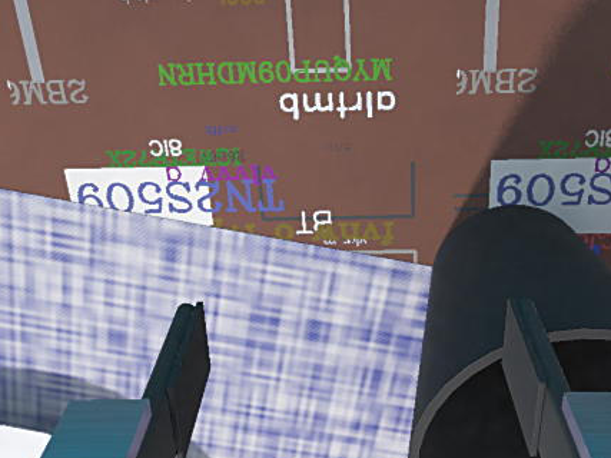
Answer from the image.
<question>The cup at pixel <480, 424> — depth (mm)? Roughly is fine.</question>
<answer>267</answer>
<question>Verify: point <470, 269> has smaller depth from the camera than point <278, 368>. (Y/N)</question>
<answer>Y</answer>
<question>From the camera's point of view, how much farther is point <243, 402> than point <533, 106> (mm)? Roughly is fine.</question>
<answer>68</answer>
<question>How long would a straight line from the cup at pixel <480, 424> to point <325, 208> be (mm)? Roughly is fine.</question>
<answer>102</answer>
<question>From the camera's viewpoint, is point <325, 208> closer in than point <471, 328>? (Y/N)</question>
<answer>N</answer>
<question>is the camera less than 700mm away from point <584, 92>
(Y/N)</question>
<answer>Y</answer>
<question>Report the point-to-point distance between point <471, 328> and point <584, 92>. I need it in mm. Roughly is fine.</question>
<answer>114</answer>
